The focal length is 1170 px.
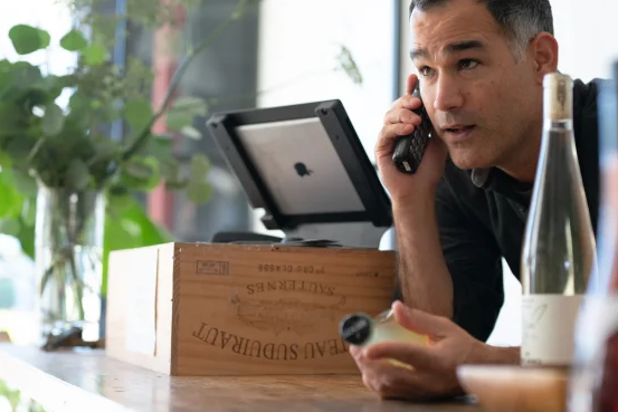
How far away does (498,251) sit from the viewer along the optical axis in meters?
2.02

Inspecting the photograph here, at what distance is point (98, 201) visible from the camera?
2402 millimetres

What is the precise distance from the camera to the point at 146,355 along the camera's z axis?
5.11ft

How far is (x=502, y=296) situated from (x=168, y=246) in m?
0.69

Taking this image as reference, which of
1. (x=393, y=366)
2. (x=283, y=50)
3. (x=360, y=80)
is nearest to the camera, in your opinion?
(x=393, y=366)

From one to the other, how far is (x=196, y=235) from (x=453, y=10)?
2.62m

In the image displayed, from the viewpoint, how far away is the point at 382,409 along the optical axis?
97 centimetres

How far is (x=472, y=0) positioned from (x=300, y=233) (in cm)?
51

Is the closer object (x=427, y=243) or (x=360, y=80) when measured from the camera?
(x=427, y=243)

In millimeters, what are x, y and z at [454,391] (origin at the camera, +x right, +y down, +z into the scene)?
(128, 164, 1030)

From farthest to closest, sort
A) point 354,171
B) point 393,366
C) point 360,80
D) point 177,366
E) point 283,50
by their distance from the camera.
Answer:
point 283,50 → point 360,80 → point 354,171 → point 177,366 → point 393,366

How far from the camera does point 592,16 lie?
128 inches

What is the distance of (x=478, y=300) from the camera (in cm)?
186

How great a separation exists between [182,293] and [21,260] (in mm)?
2635

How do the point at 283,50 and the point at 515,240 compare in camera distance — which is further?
the point at 283,50

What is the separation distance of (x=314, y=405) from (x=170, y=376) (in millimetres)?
434

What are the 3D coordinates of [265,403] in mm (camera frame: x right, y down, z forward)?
(-38, 174, 1035)

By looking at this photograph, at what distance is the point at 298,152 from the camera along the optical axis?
1.81 m

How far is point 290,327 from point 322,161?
0.37 meters

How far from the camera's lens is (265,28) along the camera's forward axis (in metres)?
4.46

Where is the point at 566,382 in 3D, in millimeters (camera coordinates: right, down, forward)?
(155, 106, 697)

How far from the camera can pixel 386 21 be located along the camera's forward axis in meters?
4.47

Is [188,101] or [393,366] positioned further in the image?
[188,101]
